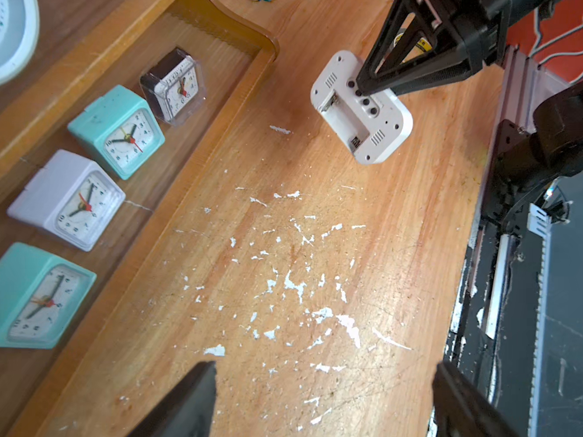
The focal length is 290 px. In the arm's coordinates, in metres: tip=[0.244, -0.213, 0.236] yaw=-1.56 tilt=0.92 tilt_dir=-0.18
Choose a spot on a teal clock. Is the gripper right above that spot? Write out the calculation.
Teal clock: pixel (28, 296)
Spot straight below the gripper: (265, 359)
Error right in the image ≈ -0.168 m
Error up in the image ≈ 0.039 m
Image right, in the arm's axes = (cos(yaw), sin(yaw)) = (cos(-1.56), sin(-1.56)) = (0.011, -1.000)
Image up, in the arm's axes = (-sin(yaw), cos(yaw)) = (1.000, 0.011)
Move = error right × image right + error up × image up = -0.168 × (0.011, -1.000) + 0.039 × (1.000, 0.011) = (0.037, 0.168) m
New position = tip + move = (0.244, -0.213) + (0.037, 0.168) = (0.281, -0.045) m
Length of the move = √(0.037² + 0.168²) = 0.172 m
Lined up (within 0.02 m)? 0.172 ≥ 0.02, so no
